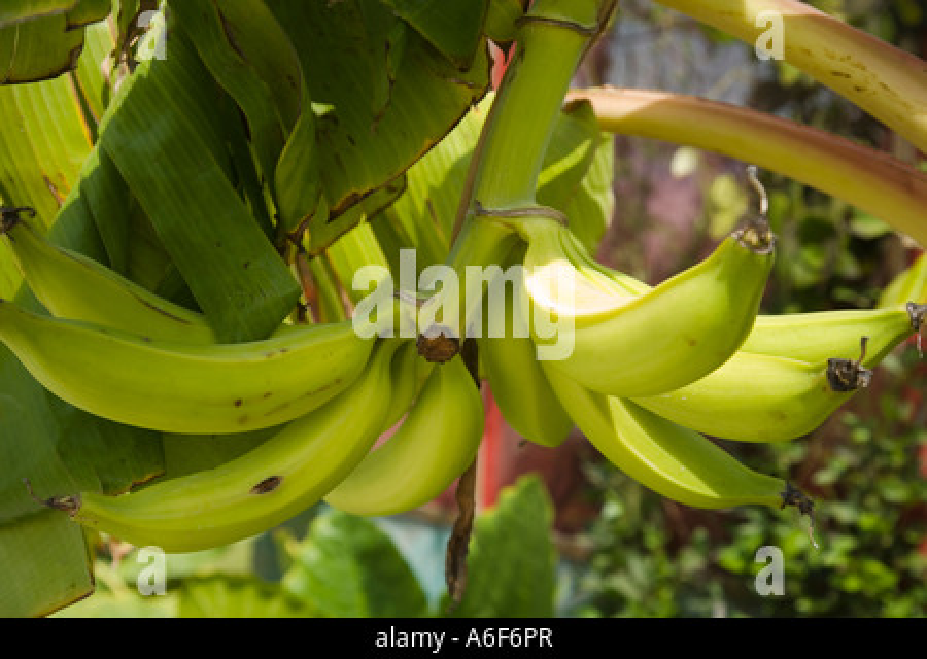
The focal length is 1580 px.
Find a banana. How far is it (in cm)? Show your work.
Pixel: (248, 478)
Edges: (91, 528), (388, 408)
Size in the image = sqrt((388 - 91)^2 + (528 - 408)^2) = 320 px
True size: about 21.0 cm
Distance from the camera = focal length * true size / size in the image = 1580 * 21.0 / 320 = 103.7 cm
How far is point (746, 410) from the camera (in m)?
1.00
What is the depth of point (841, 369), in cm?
96.5
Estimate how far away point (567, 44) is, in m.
1.11
